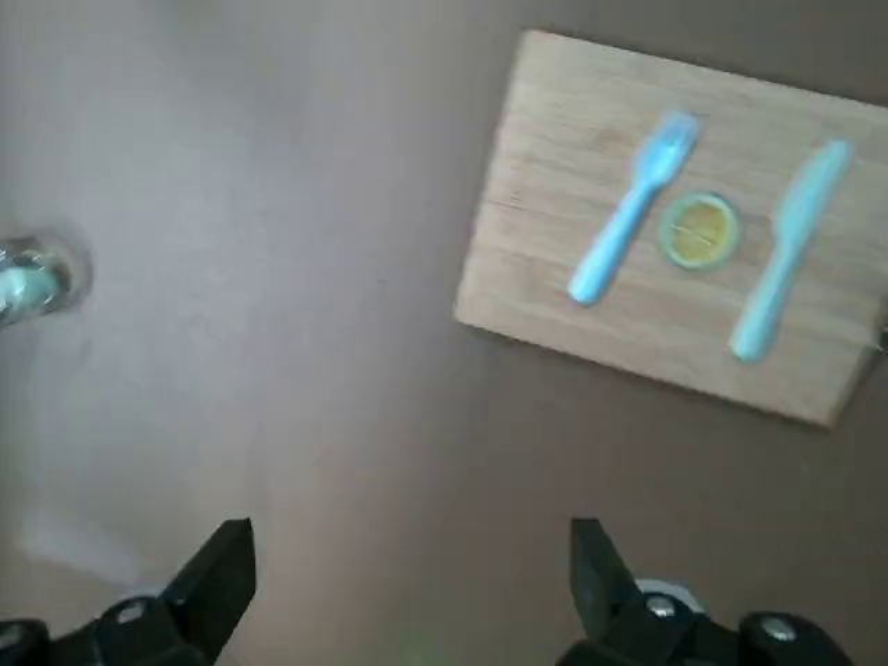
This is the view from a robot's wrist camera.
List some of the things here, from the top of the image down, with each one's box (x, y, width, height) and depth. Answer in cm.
1. wooden cutting board: [456, 32, 432, 393]; 40.6 cm
2. lemon slice: [659, 191, 81, 78]; 40.9 cm
3. clear plastic bottle: [0, 232, 92, 95]; 53.5 cm

